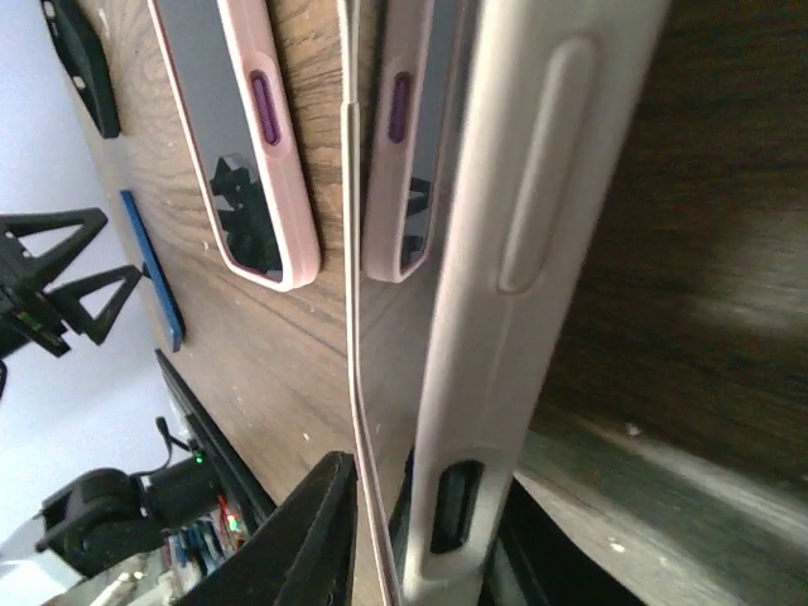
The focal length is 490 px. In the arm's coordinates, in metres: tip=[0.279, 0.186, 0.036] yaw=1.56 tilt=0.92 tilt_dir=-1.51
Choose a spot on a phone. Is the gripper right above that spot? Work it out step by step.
Phone: at (217, 44)
Spot straight below the gripper: (500, 426)
Error right in the image ~ -0.099 m
Error up in the image ~ 0.075 m
Image right, in the arm's axes = (cos(yaw), sin(yaw)) = (cos(1.56), sin(1.56)) = (0.011, 1.000)
Image up, in the arm's axes = (-sin(yaw), cos(yaw)) = (-1.000, 0.011)
Move = error right * image right + error up * image up = -0.099 * (0.011, 1.000) + 0.075 * (-1.000, 0.011) = (-0.076, -0.098) m
Goal = tip + move = (0.279, 0.186) + (-0.076, -0.098) = (0.203, 0.088) m
Length of the move = sqrt((-0.076)**2 + (-0.098)**2) = 0.124 m
Lined up (within 0.02 m)? 0.124 >= 0.02, so no
